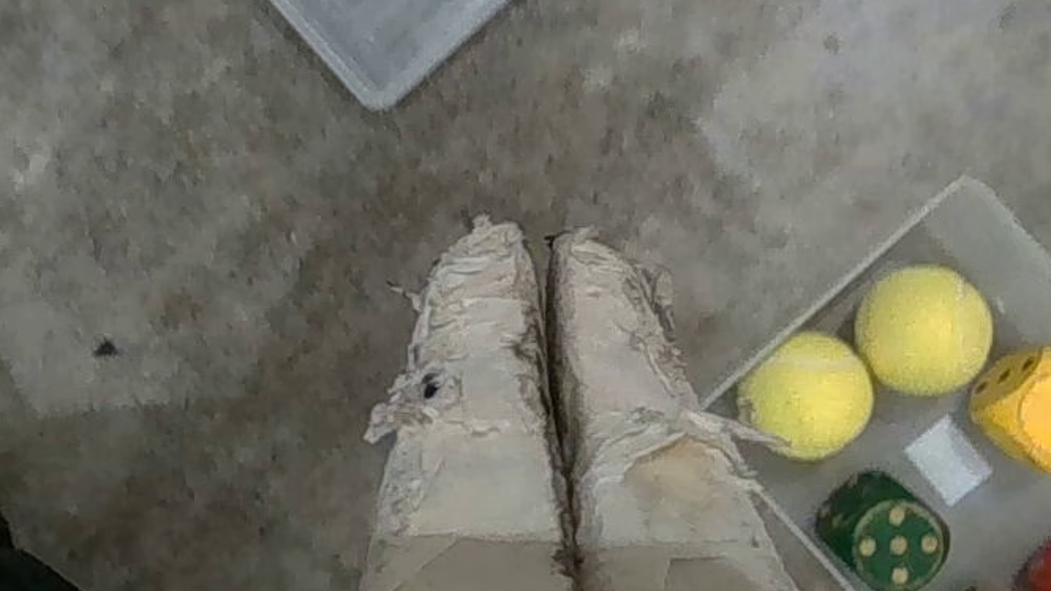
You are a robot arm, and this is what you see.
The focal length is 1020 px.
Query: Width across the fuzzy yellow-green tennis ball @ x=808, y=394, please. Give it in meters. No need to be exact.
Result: Probably around 0.06 meters.
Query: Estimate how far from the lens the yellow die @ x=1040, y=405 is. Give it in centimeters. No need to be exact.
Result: It's roughly 50 centimeters from the lens.
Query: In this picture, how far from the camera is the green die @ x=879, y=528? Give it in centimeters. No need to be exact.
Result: It's about 50 centimeters away.
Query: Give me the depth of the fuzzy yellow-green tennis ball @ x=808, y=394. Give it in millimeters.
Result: 498 millimeters, roughly.
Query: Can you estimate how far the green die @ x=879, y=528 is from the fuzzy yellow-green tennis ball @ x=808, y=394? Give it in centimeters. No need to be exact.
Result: Close to 8 centimeters.
